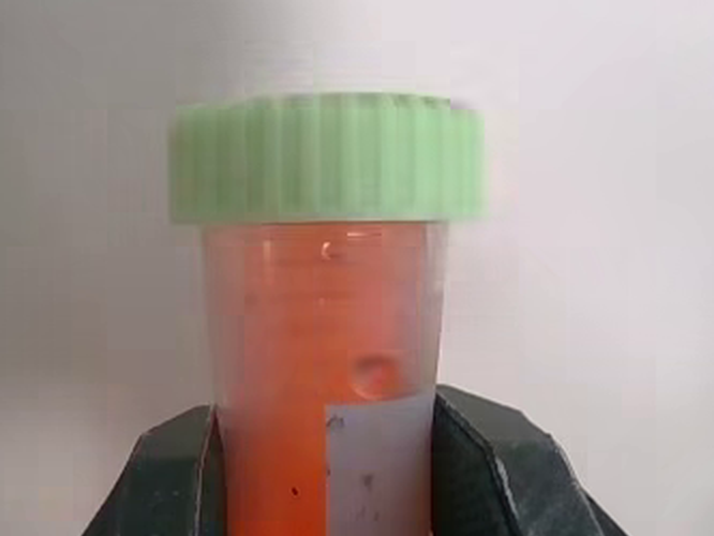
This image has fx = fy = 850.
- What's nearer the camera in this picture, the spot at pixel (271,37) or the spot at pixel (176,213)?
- the spot at pixel (176,213)
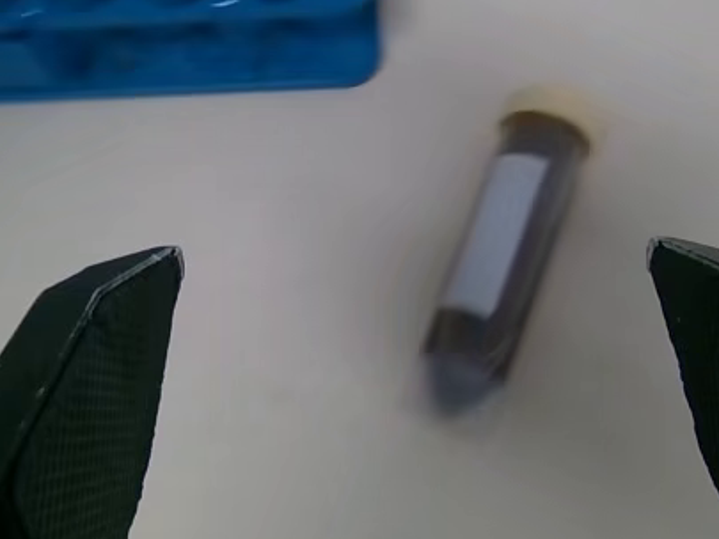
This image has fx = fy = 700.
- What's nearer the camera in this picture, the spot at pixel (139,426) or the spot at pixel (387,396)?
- the spot at pixel (139,426)
